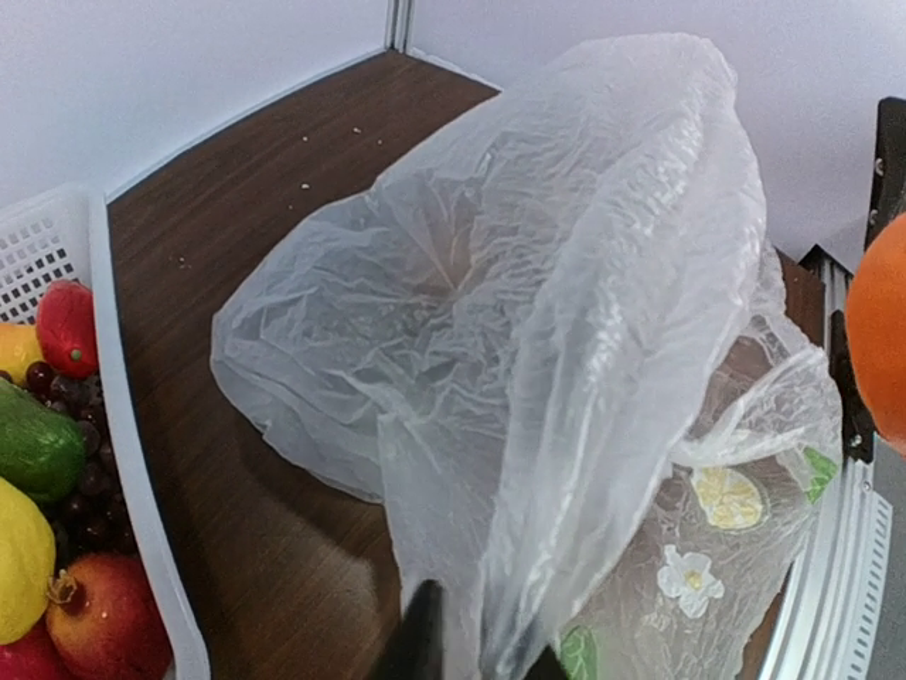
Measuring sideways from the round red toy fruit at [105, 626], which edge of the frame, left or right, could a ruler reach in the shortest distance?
Left
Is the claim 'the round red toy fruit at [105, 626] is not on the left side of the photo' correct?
No
